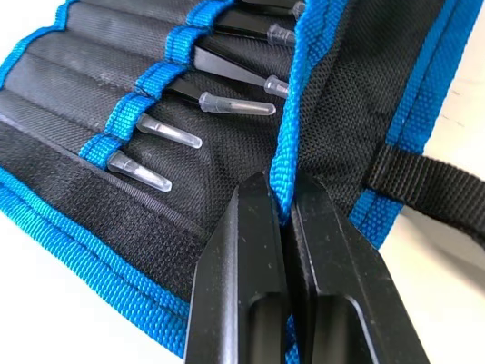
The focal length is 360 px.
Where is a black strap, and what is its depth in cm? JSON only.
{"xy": [458, 201], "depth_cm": 9.2}
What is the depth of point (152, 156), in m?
0.11
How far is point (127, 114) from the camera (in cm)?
11.8
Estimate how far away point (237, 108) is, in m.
0.11
